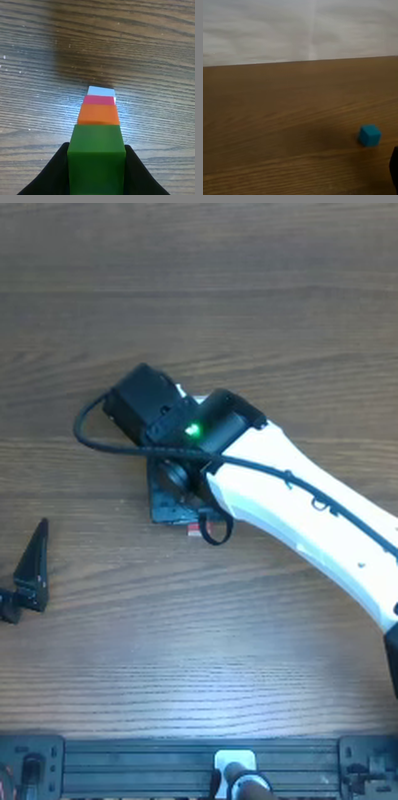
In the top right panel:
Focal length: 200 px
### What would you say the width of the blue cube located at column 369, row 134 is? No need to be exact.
The true width of the blue cube located at column 369, row 134 is 38 mm.

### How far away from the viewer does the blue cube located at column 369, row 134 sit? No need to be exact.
The scene depth at the blue cube located at column 369, row 134 is 344 mm.

